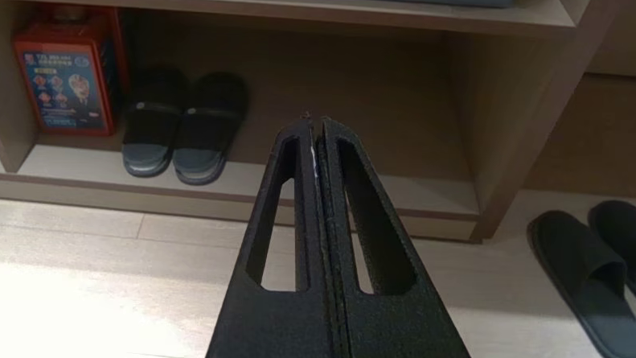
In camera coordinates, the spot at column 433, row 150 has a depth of ninety-seven centimetres.
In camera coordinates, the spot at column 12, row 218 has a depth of eighty-six centimetres.
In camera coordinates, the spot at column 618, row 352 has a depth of eighty-one centimetres.
